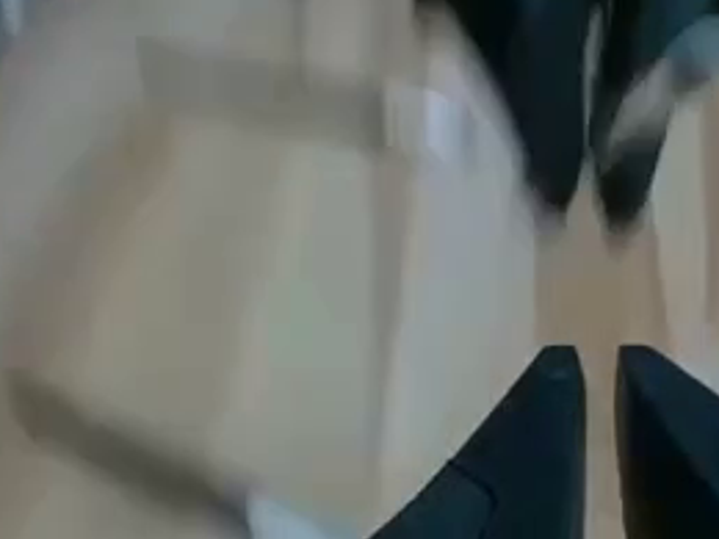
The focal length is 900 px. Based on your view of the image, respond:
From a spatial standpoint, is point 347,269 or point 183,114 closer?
point 347,269

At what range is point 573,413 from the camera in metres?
0.084

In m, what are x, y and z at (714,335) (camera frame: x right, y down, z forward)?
(0.112, 0.021, 0.273)

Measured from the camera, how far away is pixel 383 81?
37.5 cm

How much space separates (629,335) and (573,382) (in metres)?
0.195

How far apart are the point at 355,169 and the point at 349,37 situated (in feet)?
0.294

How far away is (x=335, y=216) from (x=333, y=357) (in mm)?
62

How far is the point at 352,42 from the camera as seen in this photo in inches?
15.57

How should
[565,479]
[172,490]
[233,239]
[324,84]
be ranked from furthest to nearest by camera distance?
[324,84]
[233,239]
[172,490]
[565,479]

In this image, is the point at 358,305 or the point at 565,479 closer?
the point at 565,479

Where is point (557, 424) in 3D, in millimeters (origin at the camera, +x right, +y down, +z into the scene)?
(18, 14, 81)

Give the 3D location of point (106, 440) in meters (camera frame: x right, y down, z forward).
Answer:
(-0.067, 0.047, 0.265)

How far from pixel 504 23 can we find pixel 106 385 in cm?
16.9

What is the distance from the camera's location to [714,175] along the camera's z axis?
1.066 feet

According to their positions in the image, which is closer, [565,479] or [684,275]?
[565,479]

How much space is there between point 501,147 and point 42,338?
16.9 cm

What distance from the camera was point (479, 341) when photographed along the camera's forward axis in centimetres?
27.9

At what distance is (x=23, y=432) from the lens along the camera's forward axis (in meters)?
0.269

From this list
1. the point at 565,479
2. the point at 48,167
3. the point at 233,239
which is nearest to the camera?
the point at 565,479

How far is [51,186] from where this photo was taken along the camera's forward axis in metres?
0.339

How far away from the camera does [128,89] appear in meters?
0.377

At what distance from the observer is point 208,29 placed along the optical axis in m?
0.406

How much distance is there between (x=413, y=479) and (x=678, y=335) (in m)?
0.096
